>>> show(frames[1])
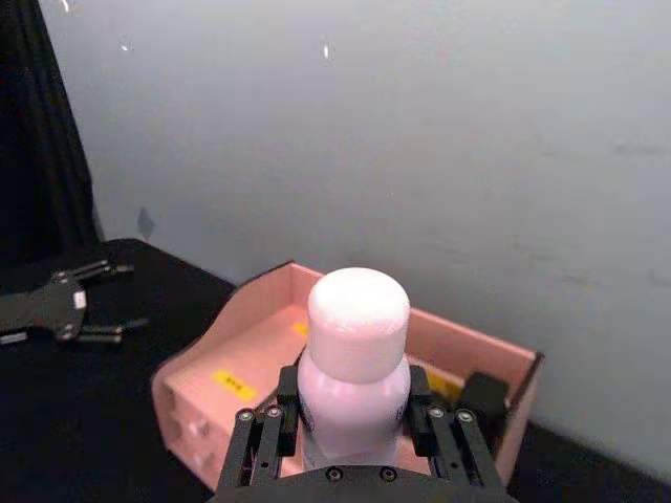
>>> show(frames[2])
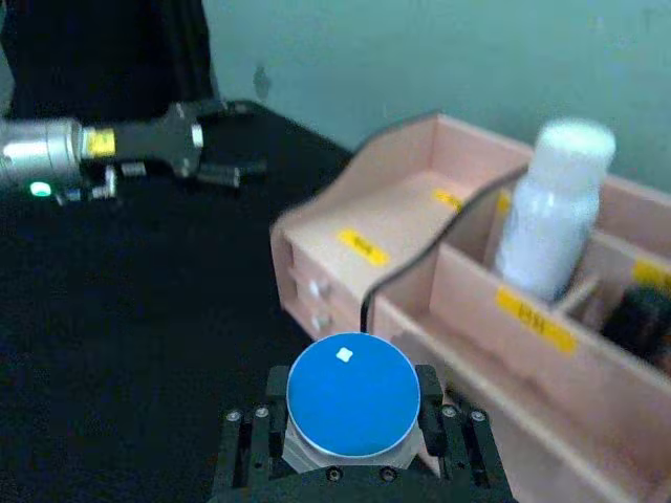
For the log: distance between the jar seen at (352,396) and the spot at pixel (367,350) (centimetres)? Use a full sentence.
The real-world distance between the jar seen at (352,396) and the spot at pixel (367,350) is approximately 1.8 cm.
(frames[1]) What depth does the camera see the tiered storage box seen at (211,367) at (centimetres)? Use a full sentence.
Measured from the camera, the tiered storage box seen at (211,367) is 39.1 cm away.
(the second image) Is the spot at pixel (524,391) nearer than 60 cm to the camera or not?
Yes
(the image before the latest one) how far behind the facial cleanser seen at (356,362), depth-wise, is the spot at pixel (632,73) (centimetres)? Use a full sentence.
The offset in depth of the spot at pixel (632,73) relative to the facial cleanser seen at (356,362) is 18.1 cm.
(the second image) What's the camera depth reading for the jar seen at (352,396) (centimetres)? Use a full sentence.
The distance between the lens and the jar seen at (352,396) is 14.3 cm.
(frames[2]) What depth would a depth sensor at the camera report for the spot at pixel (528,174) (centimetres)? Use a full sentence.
The image puts the spot at pixel (528,174) at a depth of 22.4 cm.
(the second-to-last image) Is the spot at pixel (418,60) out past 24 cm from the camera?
Yes
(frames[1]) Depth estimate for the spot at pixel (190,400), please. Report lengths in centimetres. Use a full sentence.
The spot at pixel (190,400) has a depth from the camera of 35.2 cm.
